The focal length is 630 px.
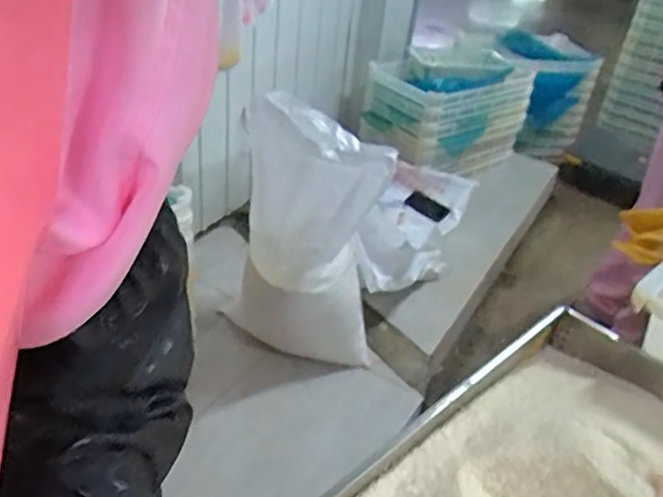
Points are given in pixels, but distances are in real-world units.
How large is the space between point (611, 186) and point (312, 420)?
159.7cm

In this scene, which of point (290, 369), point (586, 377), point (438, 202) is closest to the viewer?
point (586, 377)

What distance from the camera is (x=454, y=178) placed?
2.278m

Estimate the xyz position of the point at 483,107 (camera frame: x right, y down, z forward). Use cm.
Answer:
(55.1, -51.3, 231.8)

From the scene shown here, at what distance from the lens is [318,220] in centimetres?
142.4

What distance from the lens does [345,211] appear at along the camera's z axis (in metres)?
1.404

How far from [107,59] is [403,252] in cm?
147.7

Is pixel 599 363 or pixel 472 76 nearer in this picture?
pixel 599 363

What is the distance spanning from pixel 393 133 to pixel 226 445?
56.22 inches

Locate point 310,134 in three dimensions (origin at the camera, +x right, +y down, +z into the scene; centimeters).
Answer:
(-4.7, -24.5, 135.3)

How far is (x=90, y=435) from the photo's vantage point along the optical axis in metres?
0.328

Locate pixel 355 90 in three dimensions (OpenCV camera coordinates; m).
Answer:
(0.091, -0.596, 2.384)

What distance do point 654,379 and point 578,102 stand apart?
7.334 ft

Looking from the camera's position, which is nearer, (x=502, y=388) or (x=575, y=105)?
(x=502, y=388)

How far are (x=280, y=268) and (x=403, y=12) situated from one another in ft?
5.135

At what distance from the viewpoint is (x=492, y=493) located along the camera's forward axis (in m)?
0.571

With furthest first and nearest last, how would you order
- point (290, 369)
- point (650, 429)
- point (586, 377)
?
point (290, 369)
point (586, 377)
point (650, 429)

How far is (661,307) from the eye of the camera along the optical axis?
0.651m

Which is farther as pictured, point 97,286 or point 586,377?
point 586,377

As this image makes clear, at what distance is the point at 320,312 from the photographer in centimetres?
160.5

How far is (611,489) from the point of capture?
1.838 ft

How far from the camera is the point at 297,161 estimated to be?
53.50 inches

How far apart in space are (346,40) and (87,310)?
7.790 feet
